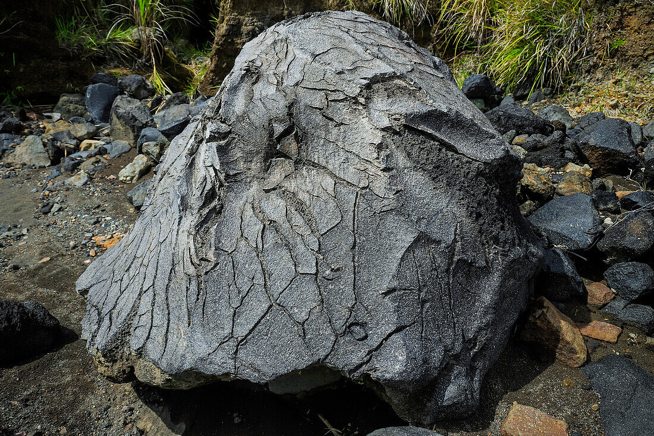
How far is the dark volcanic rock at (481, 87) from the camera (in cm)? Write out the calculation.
Edges: (462, 85), (502, 92)
Real size ≈ 33.3 cm
Size in pixels = √((502 - 462)² + (92 - 85)²) = 41 px
Focal length ≈ 430 px
Depth = focal length · real size / size in pixels = 430 · 33.3 / 41 = 349.2 cm
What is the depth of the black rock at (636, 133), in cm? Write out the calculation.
Edges: (631, 122), (637, 148)
Real size ≈ 17.4 cm
Size in pixels = √((637 - 631)² + (148 - 122)²) = 27 px
Depth = focal length · real size / size in pixels = 430 · 17.4 / 27 = 277.1 cm
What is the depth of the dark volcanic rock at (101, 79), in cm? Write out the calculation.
Edges: (88, 79), (117, 81)
Real size ≈ 30.3 cm
Size in pixels = √((117 - 88)² + (81 - 79)²) = 29 px
Depth = focal length · real size / size in pixels = 430 · 30.3 / 29 = 449.3 cm
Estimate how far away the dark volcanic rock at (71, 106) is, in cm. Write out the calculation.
Edges: (52, 111), (87, 111)
Real size ≈ 34.7 cm
Size in pixels = 87 - 52 = 35 px
Depth = focal length · real size / size in pixels = 430 · 34.7 / 35 = 426.3 cm
